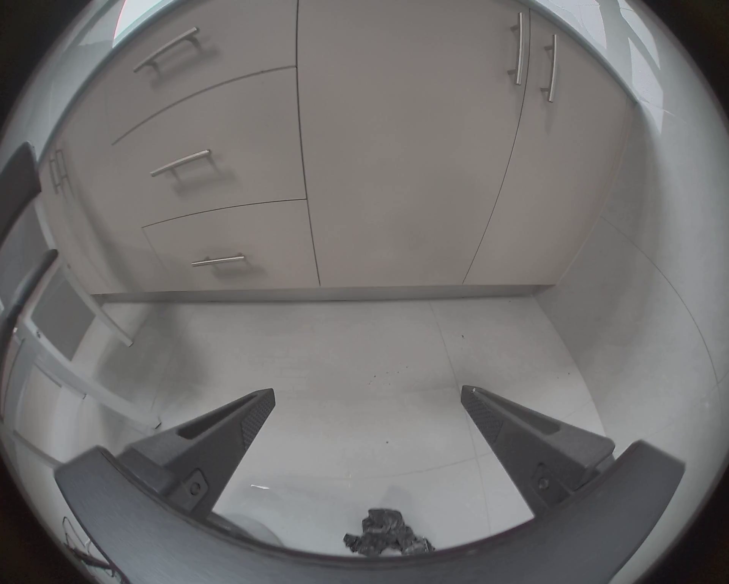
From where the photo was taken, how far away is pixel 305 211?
346 mm

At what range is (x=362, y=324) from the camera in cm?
55.2

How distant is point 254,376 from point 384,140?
56.2 centimetres

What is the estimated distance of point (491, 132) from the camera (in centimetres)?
24.4

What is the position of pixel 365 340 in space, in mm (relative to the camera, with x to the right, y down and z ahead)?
(1, 127, 516)

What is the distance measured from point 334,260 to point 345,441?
1.258 ft

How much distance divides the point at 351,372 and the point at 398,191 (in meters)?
0.401

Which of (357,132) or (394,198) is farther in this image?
(394,198)

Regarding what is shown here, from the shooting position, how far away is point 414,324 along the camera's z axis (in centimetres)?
55.6

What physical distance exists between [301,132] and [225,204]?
20.3 centimetres

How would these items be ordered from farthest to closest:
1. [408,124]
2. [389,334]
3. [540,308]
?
[540,308], [389,334], [408,124]

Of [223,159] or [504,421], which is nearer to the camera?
[504,421]

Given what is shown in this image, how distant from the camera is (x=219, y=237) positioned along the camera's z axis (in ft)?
1.197

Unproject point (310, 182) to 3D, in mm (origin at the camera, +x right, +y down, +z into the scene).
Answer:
(-95, -191, 310)

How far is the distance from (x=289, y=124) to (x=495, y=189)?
15.33 inches

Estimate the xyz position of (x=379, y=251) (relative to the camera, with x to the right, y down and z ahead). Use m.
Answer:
(0.032, -0.089, 0.421)

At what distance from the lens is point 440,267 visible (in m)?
0.459

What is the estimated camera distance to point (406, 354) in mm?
486

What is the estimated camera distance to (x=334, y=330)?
0.533 metres

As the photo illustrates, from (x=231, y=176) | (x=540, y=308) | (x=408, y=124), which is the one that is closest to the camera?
(x=408, y=124)

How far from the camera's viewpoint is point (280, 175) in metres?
0.295

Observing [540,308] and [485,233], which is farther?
[540,308]

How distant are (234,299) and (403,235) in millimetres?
570
